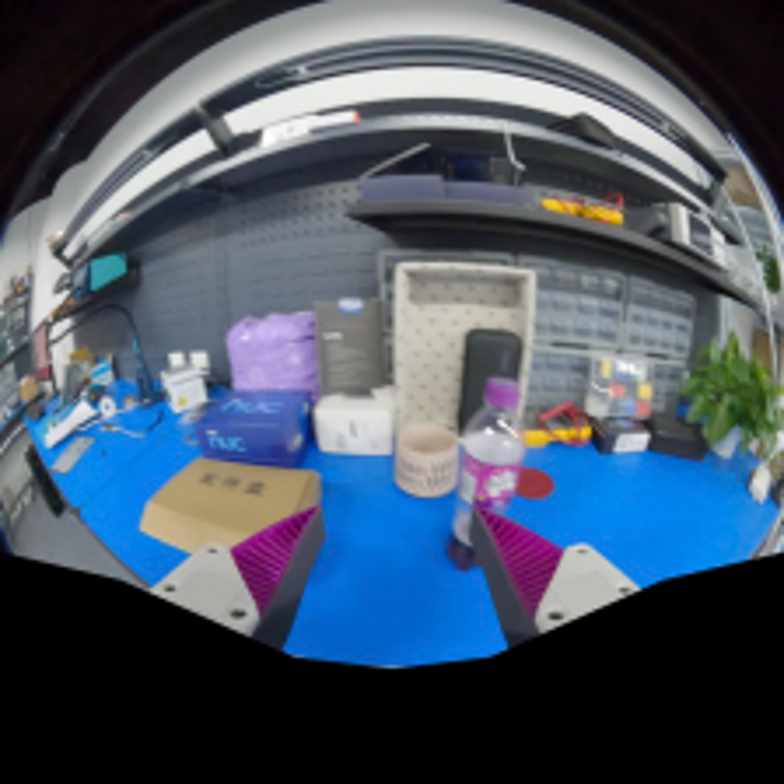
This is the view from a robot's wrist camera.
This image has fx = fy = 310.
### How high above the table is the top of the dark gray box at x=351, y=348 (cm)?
Its top is 27.5 cm up.

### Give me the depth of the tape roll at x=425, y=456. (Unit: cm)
Maybe 43.2 cm.

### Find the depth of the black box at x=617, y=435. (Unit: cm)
Looks like 51.7 cm.

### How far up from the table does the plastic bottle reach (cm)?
I'd say 24.3 cm.

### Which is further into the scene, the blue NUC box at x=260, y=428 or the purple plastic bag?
The purple plastic bag is the farther one.

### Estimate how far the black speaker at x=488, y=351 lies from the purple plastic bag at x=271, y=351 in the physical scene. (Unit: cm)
Somewhere around 44.7 cm.

